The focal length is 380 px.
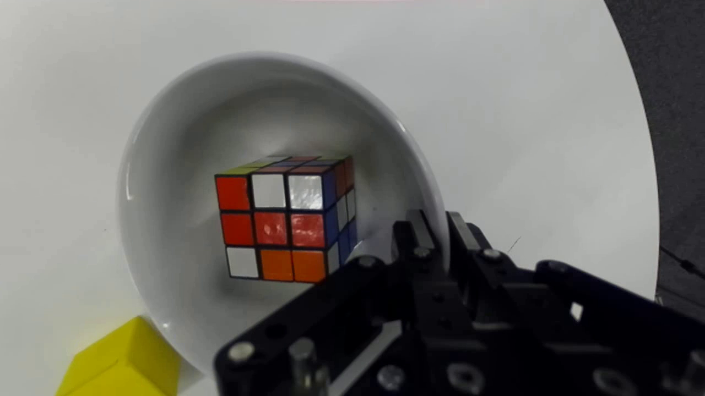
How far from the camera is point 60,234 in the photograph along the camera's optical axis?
24.3 centimetres

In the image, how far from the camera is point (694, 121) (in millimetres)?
1478

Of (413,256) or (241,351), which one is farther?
(413,256)

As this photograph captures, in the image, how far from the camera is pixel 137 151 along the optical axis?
0.17 meters

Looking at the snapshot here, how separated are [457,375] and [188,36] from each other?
0.809 feet

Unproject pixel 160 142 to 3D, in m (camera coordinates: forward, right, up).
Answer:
(0.179, -0.089, 0.026)

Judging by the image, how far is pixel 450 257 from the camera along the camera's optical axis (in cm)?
15.1

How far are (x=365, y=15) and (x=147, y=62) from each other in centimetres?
15.0

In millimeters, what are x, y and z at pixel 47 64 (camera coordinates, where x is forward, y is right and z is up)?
(218, -173, 77)

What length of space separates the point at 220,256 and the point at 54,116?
130 millimetres

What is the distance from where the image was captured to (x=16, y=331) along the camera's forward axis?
9.81 inches

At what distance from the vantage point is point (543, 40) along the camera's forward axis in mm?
325

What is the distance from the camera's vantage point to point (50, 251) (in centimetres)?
24.4

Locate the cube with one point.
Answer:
(278,220)

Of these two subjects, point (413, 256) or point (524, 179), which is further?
point (524, 179)

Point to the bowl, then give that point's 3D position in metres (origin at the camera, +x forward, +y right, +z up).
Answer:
(157,181), at (0.187, -0.094, 0.008)

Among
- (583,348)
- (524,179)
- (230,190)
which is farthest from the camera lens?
(524,179)

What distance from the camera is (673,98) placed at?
4.628 ft

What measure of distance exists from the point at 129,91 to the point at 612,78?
1.343 feet
